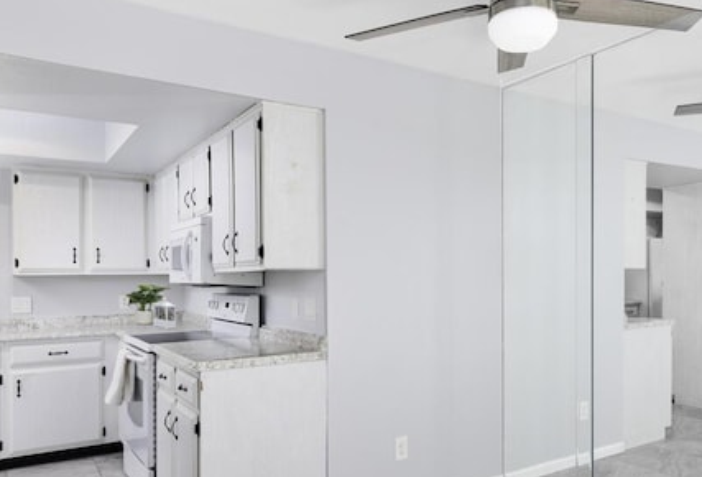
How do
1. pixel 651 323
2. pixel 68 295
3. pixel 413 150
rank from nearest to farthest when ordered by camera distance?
pixel 651 323 < pixel 413 150 < pixel 68 295

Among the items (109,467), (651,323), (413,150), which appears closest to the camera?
(651,323)

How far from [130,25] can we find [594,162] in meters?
2.25

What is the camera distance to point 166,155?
426 cm

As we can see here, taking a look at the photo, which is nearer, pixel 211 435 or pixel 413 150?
pixel 211 435

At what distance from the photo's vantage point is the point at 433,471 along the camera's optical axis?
126 inches

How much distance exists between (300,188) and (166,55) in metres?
0.81

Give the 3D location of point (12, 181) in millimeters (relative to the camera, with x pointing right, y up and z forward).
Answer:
(-2505, 413, 4824)

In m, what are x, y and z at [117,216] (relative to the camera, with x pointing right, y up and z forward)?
(-1.82, 0.17, 4.98)

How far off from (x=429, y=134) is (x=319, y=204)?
0.76 metres

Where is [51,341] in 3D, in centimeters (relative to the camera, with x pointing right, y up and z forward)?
(-204, -72, 435)

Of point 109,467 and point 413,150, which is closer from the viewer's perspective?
point 413,150

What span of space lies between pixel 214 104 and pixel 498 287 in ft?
6.08

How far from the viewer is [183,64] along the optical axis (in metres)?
2.70

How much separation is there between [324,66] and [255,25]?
389mm

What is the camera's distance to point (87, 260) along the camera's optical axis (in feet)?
16.0

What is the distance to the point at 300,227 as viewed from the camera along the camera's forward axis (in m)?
2.97

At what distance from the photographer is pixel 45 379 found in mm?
4314

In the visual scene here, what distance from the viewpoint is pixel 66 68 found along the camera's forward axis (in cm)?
252

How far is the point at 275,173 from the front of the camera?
2.94m

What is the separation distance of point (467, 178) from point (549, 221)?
0.53 m

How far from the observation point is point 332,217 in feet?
9.83

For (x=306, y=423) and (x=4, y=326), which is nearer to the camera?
(x=306, y=423)
